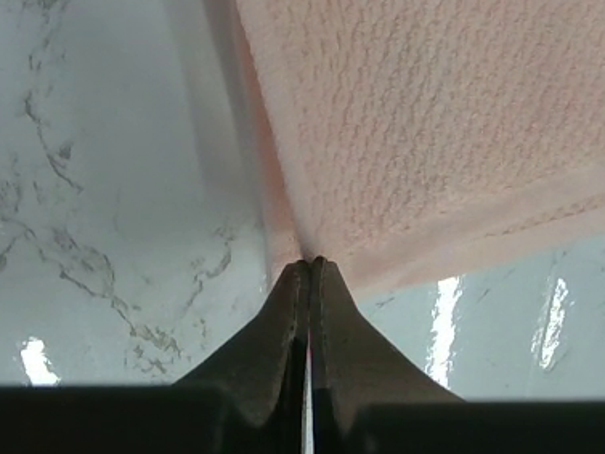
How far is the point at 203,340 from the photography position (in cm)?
17.8

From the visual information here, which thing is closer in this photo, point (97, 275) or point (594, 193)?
point (97, 275)

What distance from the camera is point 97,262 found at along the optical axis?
15.4 cm

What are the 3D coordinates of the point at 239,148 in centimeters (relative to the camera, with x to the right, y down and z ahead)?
(-1.5, -1.9, 15.1)

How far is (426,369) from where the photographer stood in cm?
21.9

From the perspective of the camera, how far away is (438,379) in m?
0.224

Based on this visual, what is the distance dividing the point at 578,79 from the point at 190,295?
0.396 ft

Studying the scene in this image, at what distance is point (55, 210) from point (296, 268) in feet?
0.185

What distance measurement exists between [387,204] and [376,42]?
0.043m

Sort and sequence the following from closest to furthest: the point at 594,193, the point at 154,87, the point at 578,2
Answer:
the point at 154,87 < the point at 578,2 < the point at 594,193

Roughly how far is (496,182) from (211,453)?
0.157 m

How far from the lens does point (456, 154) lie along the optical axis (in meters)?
0.166

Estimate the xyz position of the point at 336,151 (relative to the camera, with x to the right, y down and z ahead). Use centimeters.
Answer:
(0.8, -1.9, 15.6)

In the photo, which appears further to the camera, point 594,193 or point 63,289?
point 594,193

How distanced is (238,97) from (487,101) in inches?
2.58

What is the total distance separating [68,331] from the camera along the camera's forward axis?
0.162 meters

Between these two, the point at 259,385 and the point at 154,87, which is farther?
the point at 154,87

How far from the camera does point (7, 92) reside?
0.127 metres

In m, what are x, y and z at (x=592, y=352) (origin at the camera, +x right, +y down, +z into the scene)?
(0.116, 0.050, 0.250)

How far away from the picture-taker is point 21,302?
15.3cm

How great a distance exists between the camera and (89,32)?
0.126m

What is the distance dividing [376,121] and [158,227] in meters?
0.060

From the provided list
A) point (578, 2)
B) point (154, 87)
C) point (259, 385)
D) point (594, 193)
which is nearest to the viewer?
point (259, 385)
